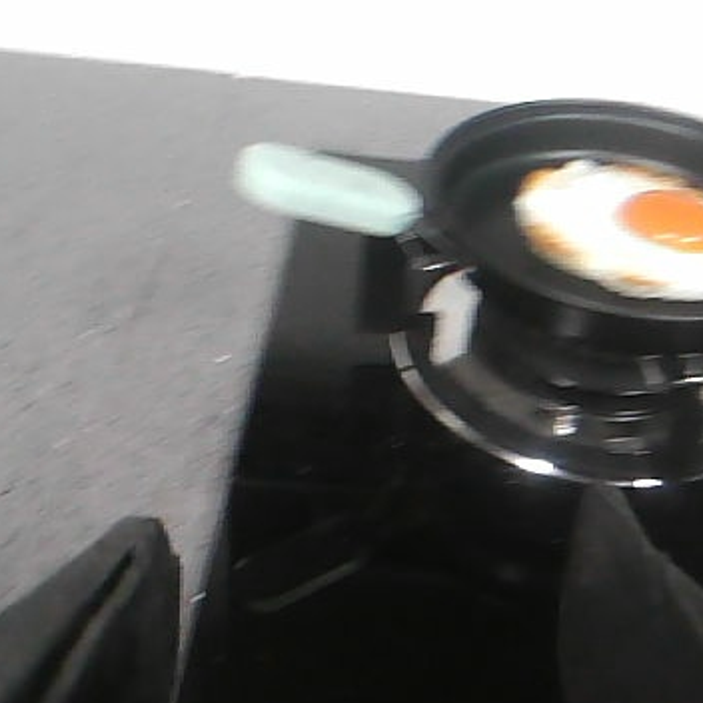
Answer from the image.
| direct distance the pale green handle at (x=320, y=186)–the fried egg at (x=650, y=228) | 0.147 m |
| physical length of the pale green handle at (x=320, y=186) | 0.065 m |
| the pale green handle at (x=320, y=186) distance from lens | 0.323 m |
